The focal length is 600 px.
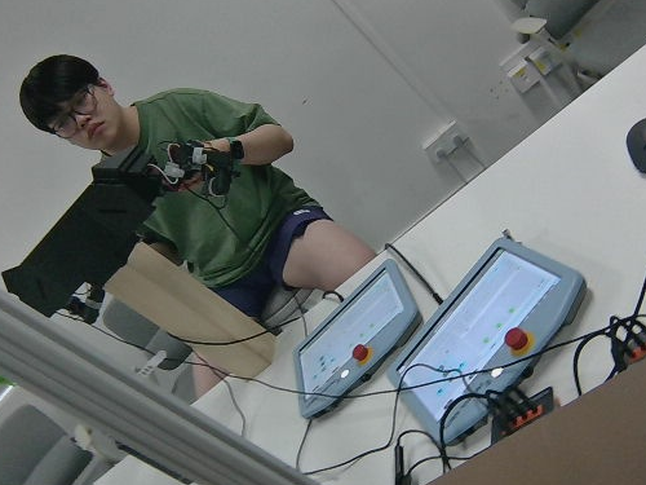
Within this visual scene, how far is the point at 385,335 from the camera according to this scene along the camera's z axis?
3.390 feet

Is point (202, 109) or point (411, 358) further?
point (202, 109)

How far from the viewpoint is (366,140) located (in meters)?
2.46

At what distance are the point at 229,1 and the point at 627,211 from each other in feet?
5.85

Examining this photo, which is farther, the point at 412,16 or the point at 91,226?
the point at 412,16

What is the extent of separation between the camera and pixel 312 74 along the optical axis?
2.33 metres

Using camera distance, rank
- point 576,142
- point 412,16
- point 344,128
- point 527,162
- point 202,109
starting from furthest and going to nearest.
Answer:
point 344,128, point 412,16, point 202,109, point 527,162, point 576,142

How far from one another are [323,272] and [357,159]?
3.680ft

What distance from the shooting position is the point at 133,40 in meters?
2.29

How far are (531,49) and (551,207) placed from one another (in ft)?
4.88

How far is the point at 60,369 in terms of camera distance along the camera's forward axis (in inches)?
20.99

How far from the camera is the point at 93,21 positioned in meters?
2.27

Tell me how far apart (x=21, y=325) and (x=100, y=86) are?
120.7 centimetres

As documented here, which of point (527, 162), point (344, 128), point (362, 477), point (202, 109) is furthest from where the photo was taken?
point (344, 128)

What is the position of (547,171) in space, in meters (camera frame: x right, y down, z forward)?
(0.392, -0.124, 1.026)

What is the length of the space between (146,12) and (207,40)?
23.3 cm

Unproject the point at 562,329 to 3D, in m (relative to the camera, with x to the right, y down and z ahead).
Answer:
(0.315, 0.114, 0.770)

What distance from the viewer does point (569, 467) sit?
0.53 m

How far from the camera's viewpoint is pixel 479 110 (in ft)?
7.79

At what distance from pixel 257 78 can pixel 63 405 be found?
6.415 ft

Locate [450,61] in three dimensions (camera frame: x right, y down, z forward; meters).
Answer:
(0.489, -0.695, 2.278)

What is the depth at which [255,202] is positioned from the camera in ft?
5.32

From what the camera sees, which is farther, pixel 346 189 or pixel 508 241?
pixel 346 189
